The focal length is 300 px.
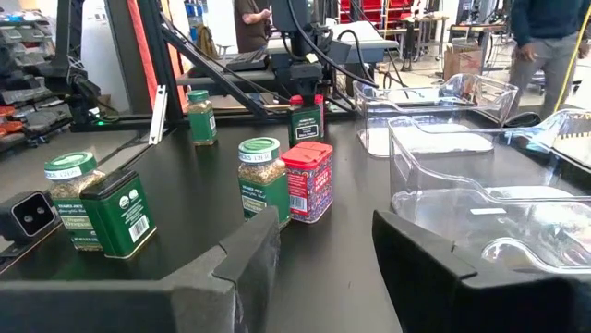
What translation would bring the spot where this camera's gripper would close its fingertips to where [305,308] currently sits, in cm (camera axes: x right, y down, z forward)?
(-0.5, 10.7, 16.0)

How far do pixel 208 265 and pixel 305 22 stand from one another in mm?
491

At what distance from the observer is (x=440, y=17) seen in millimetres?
4092

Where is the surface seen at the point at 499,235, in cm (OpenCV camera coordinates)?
(23.3, 7.6, 34.3)

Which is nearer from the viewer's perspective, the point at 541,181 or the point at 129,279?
the point at 129,279

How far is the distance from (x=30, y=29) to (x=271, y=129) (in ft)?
14.43

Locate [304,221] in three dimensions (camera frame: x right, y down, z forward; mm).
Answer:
(7, 66, 381)

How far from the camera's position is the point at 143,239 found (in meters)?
0.36

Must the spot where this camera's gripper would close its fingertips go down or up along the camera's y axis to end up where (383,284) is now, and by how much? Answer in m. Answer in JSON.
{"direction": "down", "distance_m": 0.093}

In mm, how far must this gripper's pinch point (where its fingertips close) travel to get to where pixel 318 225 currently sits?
277

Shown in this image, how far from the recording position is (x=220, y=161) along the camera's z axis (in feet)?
1.91

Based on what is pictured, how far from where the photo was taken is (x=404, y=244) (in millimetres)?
79

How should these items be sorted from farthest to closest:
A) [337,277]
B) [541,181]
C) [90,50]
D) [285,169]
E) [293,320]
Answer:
1. [90,50]
2. [541,181]
3. [285,169]
4. [337,277]
5. [293,320]

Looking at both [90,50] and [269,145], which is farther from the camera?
[90,50]

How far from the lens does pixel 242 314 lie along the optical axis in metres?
0.06

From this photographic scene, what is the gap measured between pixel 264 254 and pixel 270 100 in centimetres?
94.9

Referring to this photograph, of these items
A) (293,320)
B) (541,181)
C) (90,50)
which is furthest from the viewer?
(90,50)

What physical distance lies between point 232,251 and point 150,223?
0.35m

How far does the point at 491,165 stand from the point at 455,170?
0.07 meters

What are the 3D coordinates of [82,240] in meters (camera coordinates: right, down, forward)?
(-0.252, 0.081, 0.343)

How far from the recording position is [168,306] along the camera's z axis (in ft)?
0.12

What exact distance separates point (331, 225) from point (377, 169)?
18.1cm

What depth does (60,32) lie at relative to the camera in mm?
722

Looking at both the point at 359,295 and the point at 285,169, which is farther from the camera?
the point at 285,169

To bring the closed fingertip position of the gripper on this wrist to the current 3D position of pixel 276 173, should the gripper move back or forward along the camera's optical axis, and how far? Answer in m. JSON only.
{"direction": "forward", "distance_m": 0.222}

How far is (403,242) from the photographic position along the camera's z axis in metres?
0.08

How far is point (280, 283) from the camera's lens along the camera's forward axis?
0.30 meters
